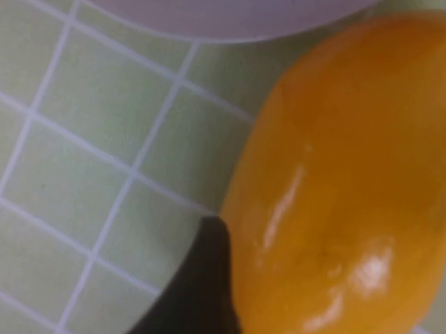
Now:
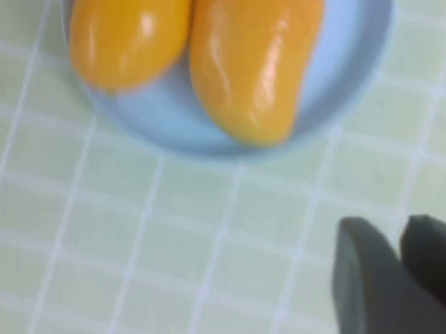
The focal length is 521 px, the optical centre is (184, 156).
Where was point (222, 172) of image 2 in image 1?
out of view
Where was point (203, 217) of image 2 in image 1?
out of view
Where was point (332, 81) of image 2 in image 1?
out of view
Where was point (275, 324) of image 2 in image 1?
out of view
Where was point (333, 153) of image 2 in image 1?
out of view
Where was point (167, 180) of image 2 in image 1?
out of view
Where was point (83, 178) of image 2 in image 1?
out of view
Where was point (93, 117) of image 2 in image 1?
out of view
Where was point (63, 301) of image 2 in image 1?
out of view
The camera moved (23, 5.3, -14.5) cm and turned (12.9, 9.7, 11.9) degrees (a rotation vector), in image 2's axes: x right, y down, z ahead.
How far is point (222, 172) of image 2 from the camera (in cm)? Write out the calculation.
Same point in image 1: out of view, so can't triangulate
Depth: about 32.2 cm
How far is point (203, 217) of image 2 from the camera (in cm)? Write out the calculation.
Same point in image 1: out of view, so can't triangulate
Depth: about 32.3 cm
